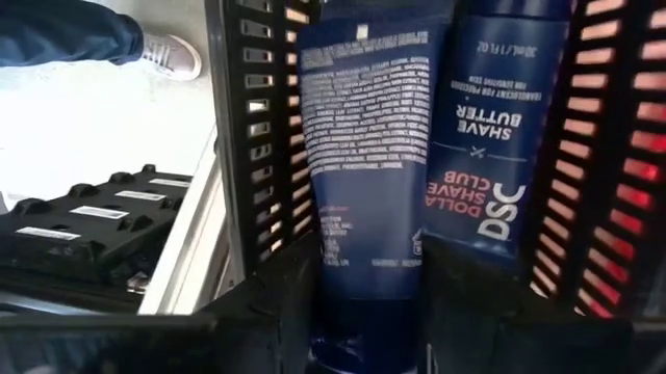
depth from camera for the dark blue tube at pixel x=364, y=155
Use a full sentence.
Measured from the camera, the dark blue tube at pixel x=364, y=155 is 3.4 inches away.
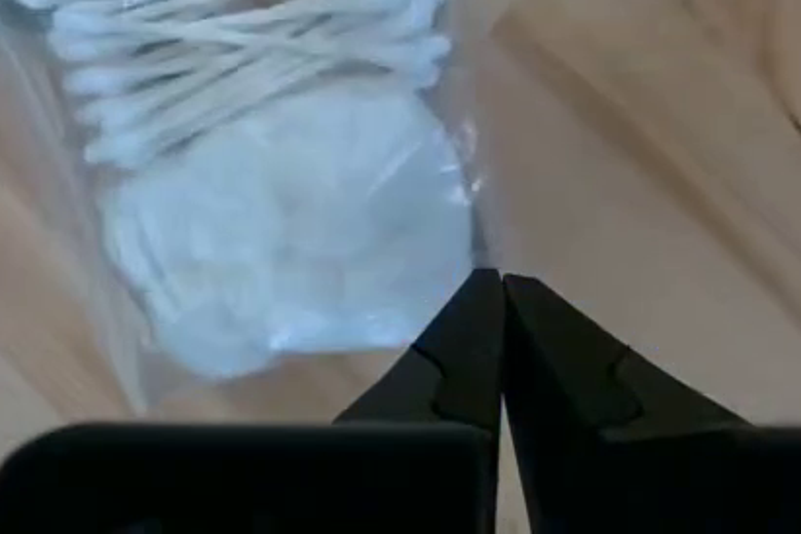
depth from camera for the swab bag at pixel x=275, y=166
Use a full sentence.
Measured from the camera, the swab bag is 5.1 inches away.
